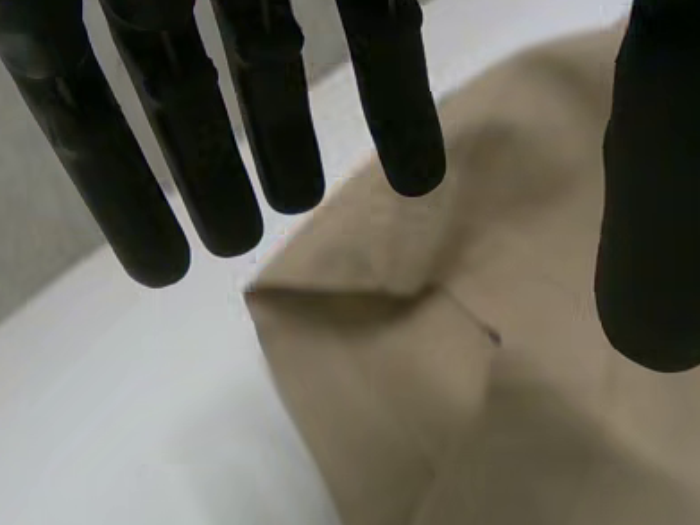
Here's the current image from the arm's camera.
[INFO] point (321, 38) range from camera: 64.6 cm
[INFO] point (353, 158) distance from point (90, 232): 25.2 cm
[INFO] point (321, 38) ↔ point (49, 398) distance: 38.9 cm
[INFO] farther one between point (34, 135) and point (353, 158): point (34, 135)
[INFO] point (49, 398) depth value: 43.1 cm
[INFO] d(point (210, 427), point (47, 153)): 34.8 cm
